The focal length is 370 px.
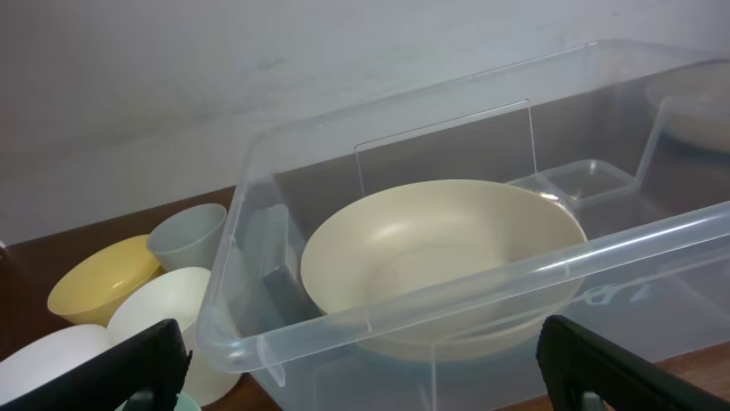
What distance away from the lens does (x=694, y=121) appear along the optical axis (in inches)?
11.97

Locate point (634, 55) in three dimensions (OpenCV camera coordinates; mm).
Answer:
(259, -145, 353)

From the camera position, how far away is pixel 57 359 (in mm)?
306

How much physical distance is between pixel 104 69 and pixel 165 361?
0.578m

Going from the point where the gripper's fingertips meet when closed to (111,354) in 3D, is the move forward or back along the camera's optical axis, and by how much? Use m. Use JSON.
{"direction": "back", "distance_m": 0.023}

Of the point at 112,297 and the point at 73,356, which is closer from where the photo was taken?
the point at 73,356

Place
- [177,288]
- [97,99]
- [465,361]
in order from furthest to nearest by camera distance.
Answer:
1. [97,99]
2. [177,288]
3. [465,361]

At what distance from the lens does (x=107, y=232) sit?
58.0 cm

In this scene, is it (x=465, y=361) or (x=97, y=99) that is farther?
(x=97, y=99)

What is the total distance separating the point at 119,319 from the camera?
277 mm

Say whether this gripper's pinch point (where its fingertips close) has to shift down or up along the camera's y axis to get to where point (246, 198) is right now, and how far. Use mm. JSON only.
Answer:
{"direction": "up", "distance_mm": 39}

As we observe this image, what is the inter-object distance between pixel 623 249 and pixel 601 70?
321mm

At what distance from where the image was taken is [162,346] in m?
0.085

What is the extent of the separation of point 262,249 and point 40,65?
0.504 m

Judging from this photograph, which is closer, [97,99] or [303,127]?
[303,127]

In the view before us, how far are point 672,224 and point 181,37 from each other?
57.1 centimetres

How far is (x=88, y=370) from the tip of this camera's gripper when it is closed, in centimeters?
5.7

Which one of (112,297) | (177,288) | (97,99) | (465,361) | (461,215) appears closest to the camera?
(465,361)

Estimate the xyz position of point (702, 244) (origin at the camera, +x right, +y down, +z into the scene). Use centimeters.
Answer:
(15.8, 1.8, 17.3)

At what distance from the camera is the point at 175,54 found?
1.686 ft

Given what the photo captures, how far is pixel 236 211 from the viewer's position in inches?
8.94

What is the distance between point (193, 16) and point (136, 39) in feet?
0.279

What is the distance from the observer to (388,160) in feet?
1.311

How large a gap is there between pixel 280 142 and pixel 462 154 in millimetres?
197

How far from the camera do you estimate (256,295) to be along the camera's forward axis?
0.206 metres

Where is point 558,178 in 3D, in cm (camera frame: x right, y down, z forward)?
(22.0, -3.2, 42.1)

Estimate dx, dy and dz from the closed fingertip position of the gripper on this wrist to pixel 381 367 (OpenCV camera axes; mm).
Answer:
(9, 45, 86)
